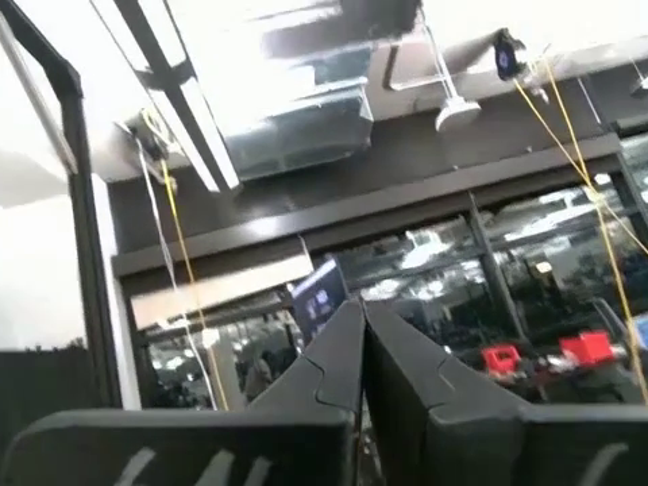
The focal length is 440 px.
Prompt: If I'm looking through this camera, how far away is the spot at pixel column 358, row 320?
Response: 0.09 metres

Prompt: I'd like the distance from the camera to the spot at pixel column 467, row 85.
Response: 3.84 metres

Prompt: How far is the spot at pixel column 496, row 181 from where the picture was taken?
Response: 3.97 metres

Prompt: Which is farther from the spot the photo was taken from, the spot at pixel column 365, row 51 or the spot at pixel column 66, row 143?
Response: the spot at pixel column 365, row 51

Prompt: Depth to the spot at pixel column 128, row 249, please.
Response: 3.78 metres

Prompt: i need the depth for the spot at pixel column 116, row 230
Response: 3.81 metres

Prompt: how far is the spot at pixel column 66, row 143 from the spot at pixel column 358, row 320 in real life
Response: 0.94 metres

